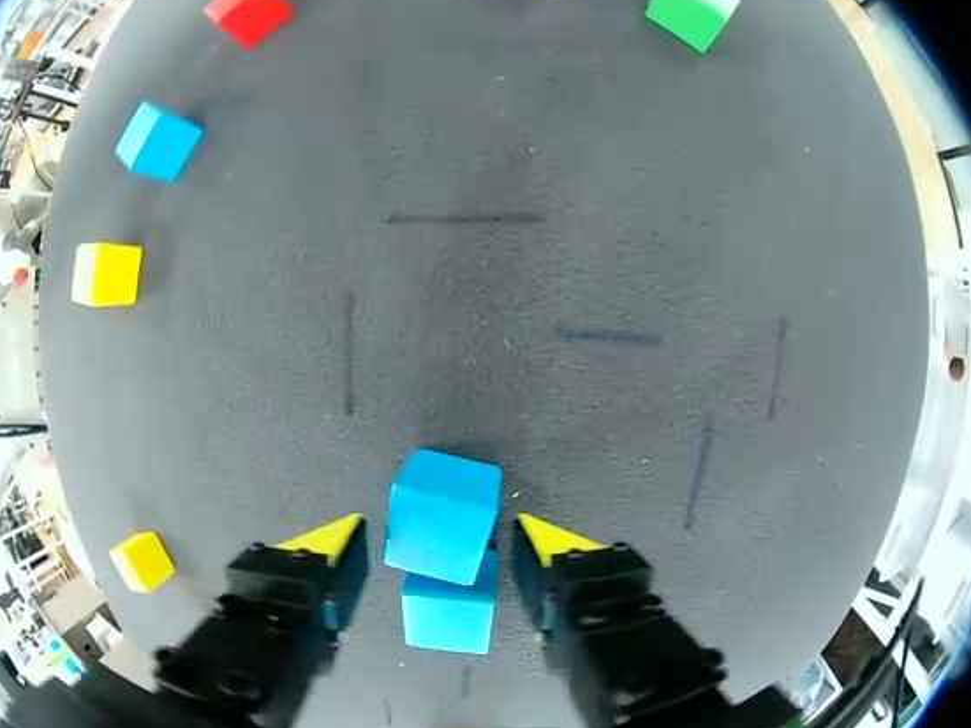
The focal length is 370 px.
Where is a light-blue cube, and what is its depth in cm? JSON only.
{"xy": [443, 494], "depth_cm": 9.9}
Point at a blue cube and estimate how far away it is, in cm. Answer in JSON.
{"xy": [446, 617], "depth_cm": 10.4}
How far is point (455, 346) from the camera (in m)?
0.120
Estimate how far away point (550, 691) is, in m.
0.144
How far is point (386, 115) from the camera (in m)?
0.108
